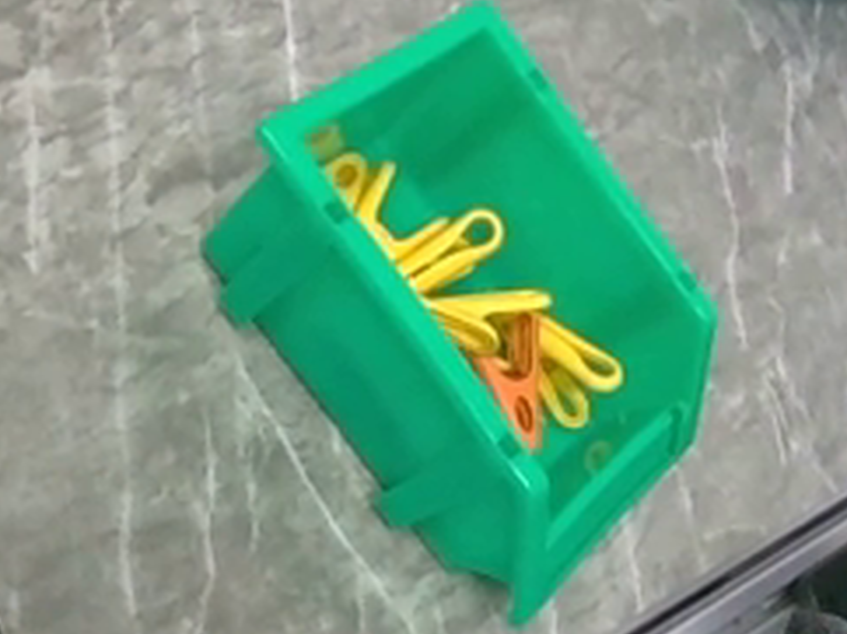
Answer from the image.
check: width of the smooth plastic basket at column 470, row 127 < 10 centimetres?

No.

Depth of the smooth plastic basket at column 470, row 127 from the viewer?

About 50.3 centimetres.

